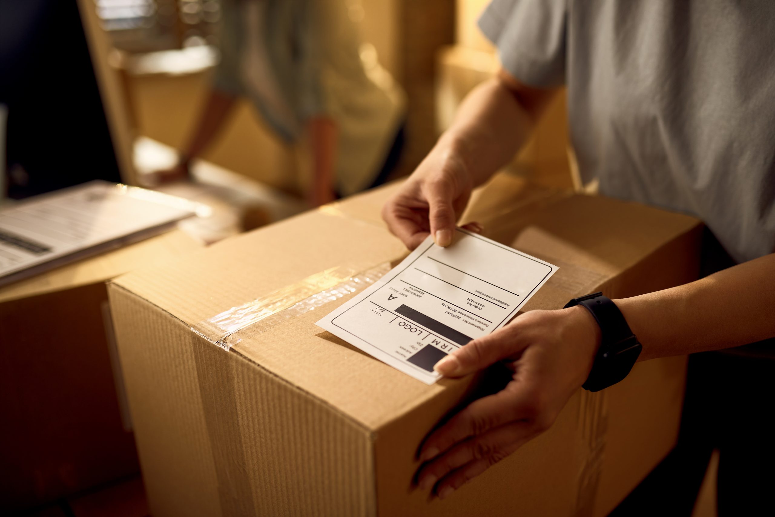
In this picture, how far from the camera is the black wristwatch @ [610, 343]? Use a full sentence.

From where the picture was taken, the black wristwatch @ [610, 343] is about 502 mm away.

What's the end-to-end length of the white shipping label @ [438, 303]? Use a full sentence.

Measured along its longest side, the white shipping label @ [438, 303] is about 151 mm.

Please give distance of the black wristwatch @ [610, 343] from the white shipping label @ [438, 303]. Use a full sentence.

The estimated distance from the white shipping label @ [438, 303] to the black wristwatch @ [610, 343] is 116 mm.

